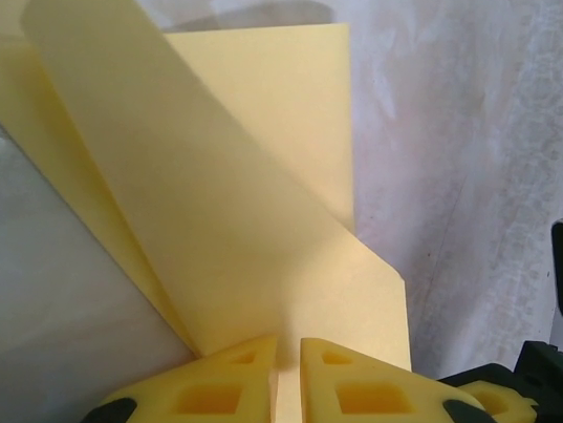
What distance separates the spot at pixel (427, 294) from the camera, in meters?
About 0.174 meters from the camera.
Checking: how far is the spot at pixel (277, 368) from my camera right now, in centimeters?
It's 9.6 centimeters away.
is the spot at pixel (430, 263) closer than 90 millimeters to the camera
No.
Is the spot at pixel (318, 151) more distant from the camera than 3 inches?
Yes.
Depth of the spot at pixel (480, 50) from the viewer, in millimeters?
Estimated at 174 millimeters.
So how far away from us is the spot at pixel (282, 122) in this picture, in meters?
It's about 0.086 meters away.
